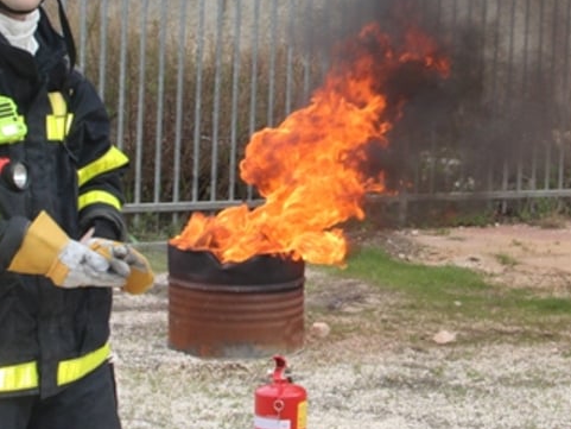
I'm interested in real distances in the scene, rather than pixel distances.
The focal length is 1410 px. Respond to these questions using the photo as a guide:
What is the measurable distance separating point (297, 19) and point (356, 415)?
4822mm

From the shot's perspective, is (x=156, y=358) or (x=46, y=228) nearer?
(x=46, y=228)

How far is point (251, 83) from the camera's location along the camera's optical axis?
31.7 feet

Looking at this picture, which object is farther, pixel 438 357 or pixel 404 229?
pixel 404 229

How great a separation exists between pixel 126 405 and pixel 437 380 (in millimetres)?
1354

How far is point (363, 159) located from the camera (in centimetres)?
901

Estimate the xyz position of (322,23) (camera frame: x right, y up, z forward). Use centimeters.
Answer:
(26, 134, 979)

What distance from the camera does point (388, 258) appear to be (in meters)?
9.02

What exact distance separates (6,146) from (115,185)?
39 centimetres

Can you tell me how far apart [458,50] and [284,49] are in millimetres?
1301

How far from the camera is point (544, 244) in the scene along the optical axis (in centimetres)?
994

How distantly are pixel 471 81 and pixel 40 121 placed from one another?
7454 mm

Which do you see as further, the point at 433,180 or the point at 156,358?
the point at 433,180

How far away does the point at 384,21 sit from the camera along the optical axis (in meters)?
9.85

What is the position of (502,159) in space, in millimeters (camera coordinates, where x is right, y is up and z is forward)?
(1670, 420, 10767)

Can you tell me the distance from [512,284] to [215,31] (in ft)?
9.21

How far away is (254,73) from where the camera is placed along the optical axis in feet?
31.4

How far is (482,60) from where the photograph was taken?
34.5ft

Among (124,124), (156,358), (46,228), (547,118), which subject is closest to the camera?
(46,228)

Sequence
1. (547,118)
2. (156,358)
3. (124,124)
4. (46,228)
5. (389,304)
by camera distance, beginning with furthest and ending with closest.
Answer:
(547,118), (124,124), (389,304), (156,358), (46,228)

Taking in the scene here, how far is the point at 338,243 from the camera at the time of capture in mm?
6426

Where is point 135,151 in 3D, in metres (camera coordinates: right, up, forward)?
(-0.97, 0.41, 9.10)

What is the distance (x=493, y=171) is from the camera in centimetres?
1076
